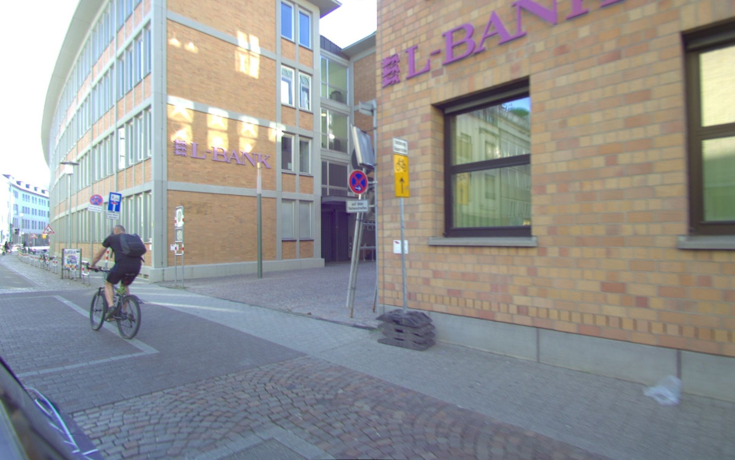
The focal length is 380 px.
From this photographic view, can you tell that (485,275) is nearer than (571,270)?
No

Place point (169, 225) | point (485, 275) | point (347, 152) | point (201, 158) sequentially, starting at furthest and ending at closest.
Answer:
point (347, 152) > point (201, 158) > point (169, 225) > point (485, 275)

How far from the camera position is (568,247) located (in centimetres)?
449

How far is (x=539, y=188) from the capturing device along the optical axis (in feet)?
16.7

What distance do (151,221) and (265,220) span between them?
4.67m

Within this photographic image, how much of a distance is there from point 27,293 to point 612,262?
1590 centimetres

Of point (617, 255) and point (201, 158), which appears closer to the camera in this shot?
point (617, 255)

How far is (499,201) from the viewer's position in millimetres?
5712

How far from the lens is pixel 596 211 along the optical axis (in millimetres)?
4310

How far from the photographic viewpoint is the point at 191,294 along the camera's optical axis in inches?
459

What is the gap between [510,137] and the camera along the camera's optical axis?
5525 millimetres

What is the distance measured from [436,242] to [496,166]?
4.50 ft

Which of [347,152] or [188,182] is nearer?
[188,182]

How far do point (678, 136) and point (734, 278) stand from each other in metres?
1.41

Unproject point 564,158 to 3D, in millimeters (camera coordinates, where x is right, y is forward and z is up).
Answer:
(2415, 4544, 809)

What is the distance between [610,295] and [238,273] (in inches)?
578

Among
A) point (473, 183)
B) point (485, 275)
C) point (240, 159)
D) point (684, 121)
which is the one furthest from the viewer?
point (240, 159)

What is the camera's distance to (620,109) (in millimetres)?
4202

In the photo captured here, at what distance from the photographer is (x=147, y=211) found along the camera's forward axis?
15245 mm

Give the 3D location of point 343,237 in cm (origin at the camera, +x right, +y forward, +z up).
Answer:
(-122, 2594, -54)

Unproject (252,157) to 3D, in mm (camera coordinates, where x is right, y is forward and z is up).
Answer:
(-4937, 17325, 3128)

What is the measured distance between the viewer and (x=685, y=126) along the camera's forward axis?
12.3ft

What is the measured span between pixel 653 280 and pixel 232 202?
1539 centimetres
